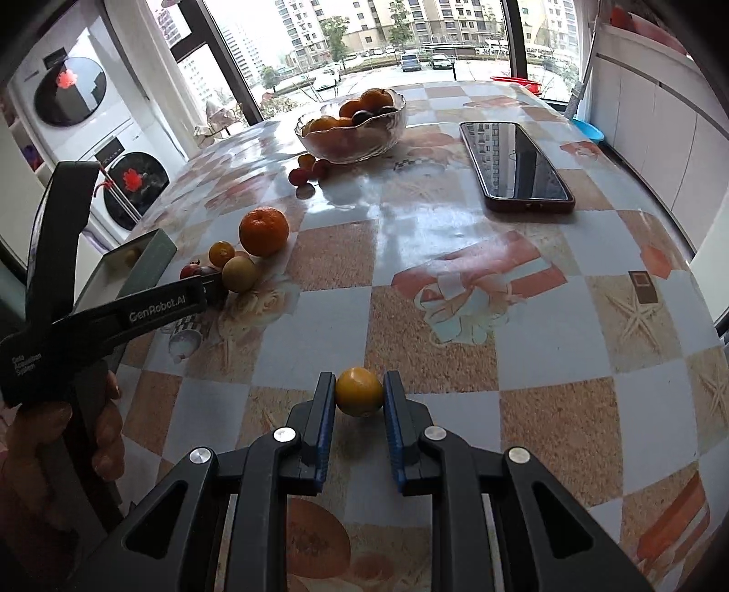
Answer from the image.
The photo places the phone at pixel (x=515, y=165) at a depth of 18 centimeters.
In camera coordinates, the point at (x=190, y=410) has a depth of 15 centimeters.
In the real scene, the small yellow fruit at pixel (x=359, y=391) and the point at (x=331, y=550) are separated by 8 centimeters, point to point.
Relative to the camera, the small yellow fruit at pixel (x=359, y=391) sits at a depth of 11 centimeters.
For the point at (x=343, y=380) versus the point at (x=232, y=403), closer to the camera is the point at (x=343, y=380).
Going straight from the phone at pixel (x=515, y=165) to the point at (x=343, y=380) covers 22 centimeters.
